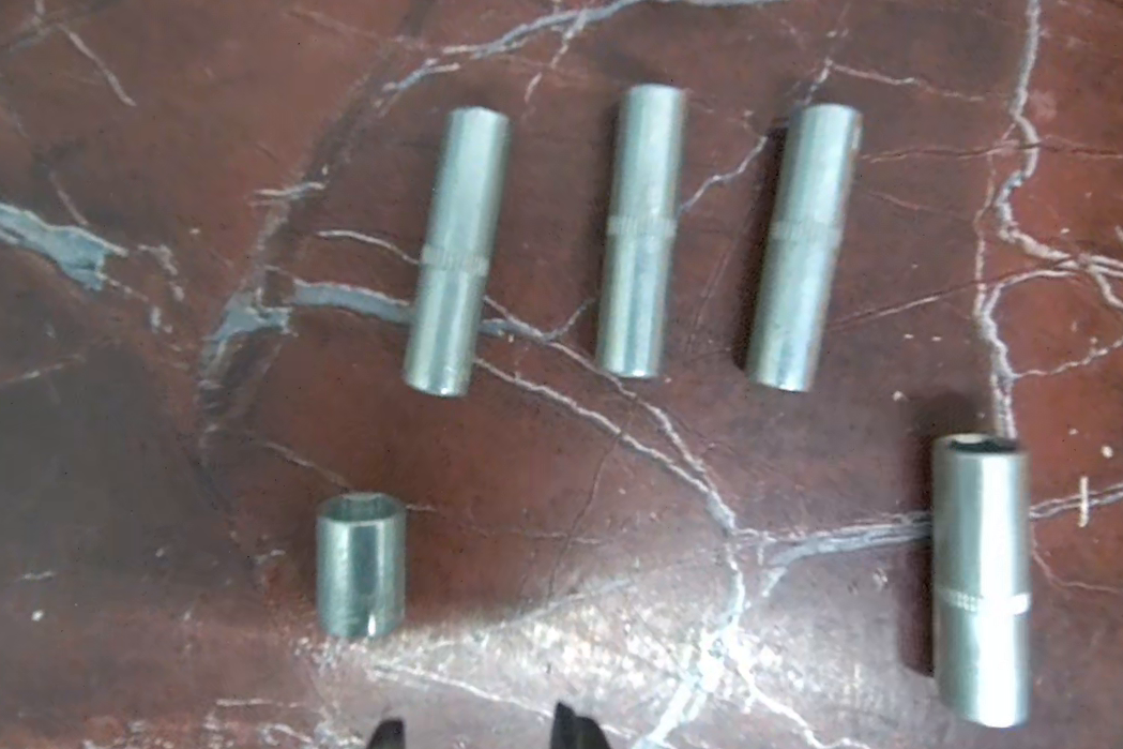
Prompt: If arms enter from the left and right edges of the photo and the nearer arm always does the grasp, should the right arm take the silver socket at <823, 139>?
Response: Yes

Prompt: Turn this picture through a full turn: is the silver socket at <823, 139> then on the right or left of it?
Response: Right

